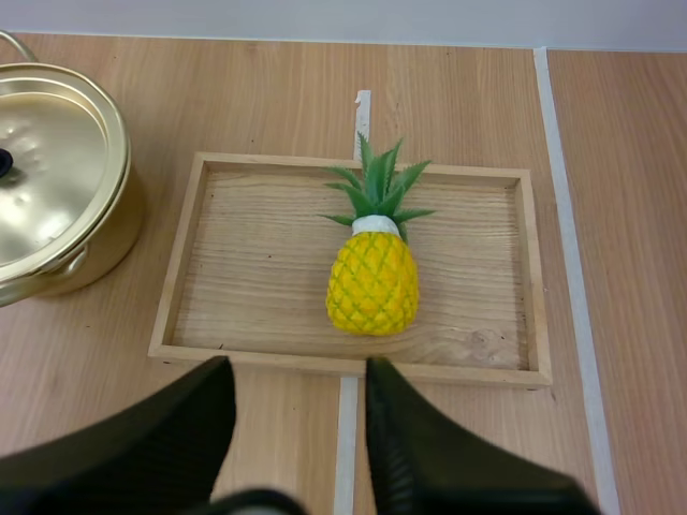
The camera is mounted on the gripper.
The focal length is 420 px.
how far is it the surface at (103,74) to the surface at (609,348)
A. 1295 millimeters B. 486 millimeters C. 793 millimeters D. 298 millimeters
=> B. 486 millimeters
how far is it the surface at (329,241) to the surface at (330,476)
A. 311 millimeters B. 160 millimeters C. 605 millimeters D. 1178 millimeters
=> B. 160 millimeters
how far is it the surface at (670,359) to the surface at (286,251)
A. 153 millimeters B. 282 millimeters C. 83 millimeters D. 45 millimeters
=> B. 282 millimeters
how much deeper in the frame is the surface at (286,251) than the surface at (330,476)
A. 47 millimeters B. 24 millimeters C. 176 millimeters D. 91 millimeters
=> A. 47 millimeters
Camera-to-surface at (329,241) range?
A. 313 millimeters B. 187 millimeters
=> A. 313 millimeters
From where this photo was taken, how far away is the surface at (103,74)?
A. 387 millimeters B. 206 millimeters C. 110 millimeters D. 58 millimeters
=> A. 387 millimeters
How far into the scene is the surface at (194,114), counting from the camera?
A. 588 millimeters B. 369 millimeters
=> B. 369 millimeters
